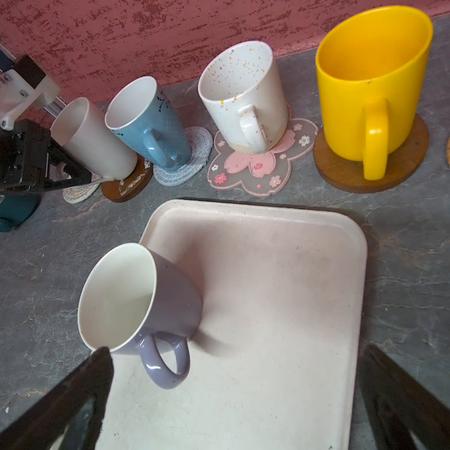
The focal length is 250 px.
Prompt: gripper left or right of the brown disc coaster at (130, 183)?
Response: right

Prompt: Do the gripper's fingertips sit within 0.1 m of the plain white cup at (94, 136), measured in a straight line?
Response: no

